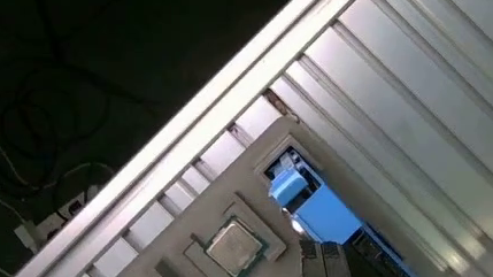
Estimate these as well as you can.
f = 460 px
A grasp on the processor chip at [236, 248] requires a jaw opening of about 3 centimetres.
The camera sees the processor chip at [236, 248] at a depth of 34 centimetres.
